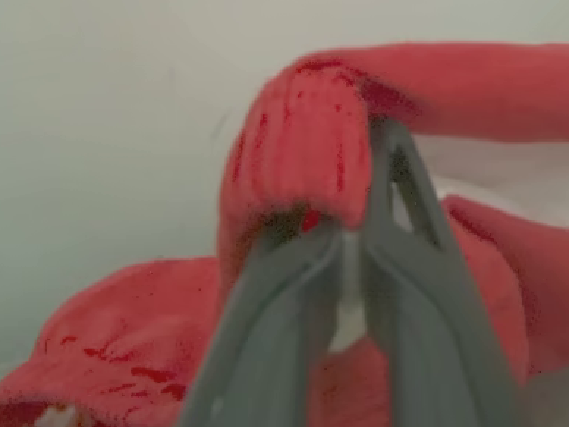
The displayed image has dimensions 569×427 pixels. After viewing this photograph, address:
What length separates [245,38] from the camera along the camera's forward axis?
410 mm

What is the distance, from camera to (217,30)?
0.398 meters

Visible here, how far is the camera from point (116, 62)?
1.240 ft

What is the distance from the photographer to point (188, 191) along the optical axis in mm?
452
